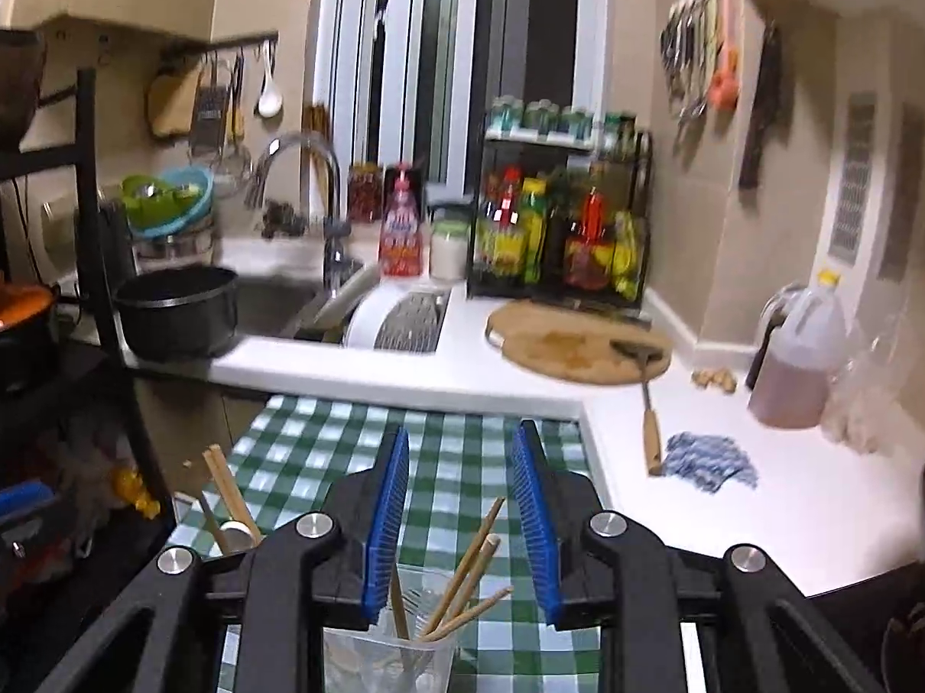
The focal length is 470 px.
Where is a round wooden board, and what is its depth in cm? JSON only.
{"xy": [554, 342], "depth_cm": 80.2}
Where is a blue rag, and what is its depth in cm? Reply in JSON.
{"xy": [707, 459], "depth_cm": 48.6}
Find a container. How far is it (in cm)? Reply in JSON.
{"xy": [804, 356], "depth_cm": 54.7}
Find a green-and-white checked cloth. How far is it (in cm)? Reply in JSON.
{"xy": [503, 691], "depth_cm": 30.2}
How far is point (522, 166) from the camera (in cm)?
103.9
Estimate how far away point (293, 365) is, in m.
0.709
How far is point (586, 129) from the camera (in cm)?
93.7
